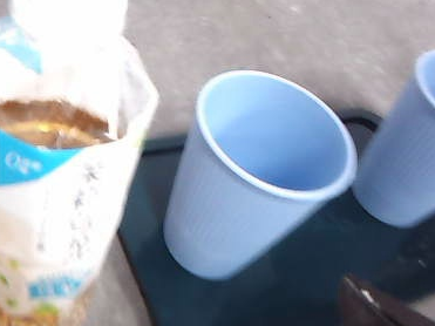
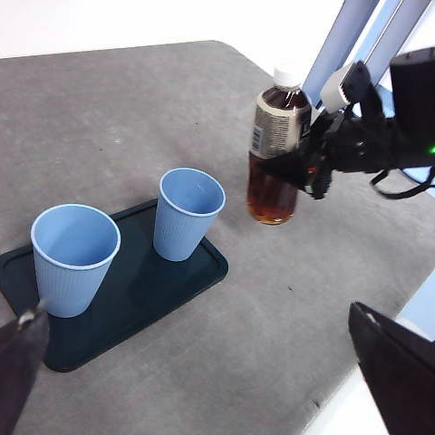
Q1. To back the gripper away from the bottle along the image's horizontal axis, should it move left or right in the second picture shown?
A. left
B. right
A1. A. left

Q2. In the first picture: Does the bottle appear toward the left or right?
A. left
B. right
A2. A. left

